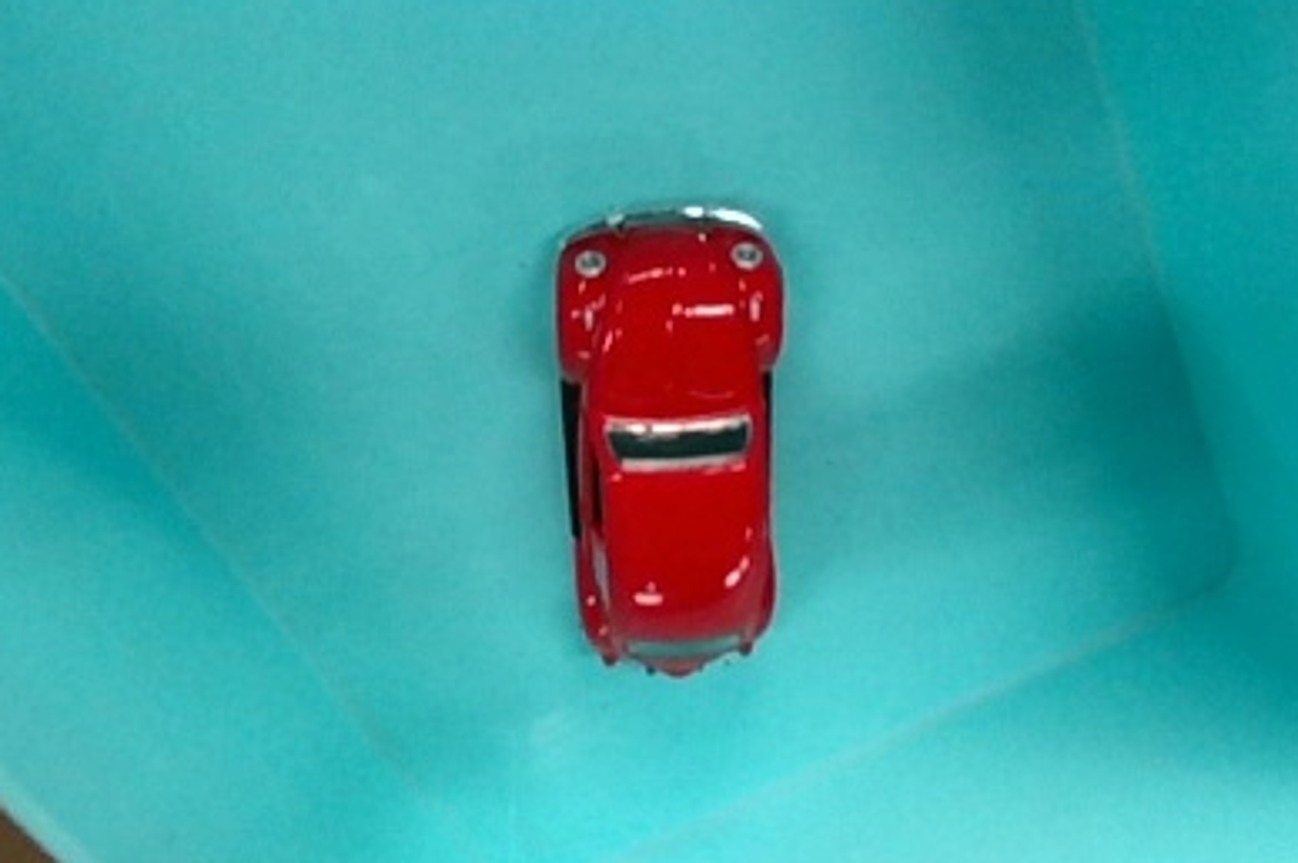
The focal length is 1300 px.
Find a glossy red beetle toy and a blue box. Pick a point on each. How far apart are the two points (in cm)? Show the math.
Glossy red beetle toy: pixel (674, 329), depth ≈ 25.6 cm
Blue box: pixel (91, 178), depth ≈ 26.2 cm
Offset in the image plane ≈ 12.3 cm
Depth offset = 26.2 − 25.6 = 0.6 cm
Total distance = √(offset in the image plane² + depth offset²) = √(12.3² + 0.6²) = 12.3 cm
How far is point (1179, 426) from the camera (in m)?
0.316
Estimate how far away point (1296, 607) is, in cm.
31.8
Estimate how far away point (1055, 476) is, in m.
0.319
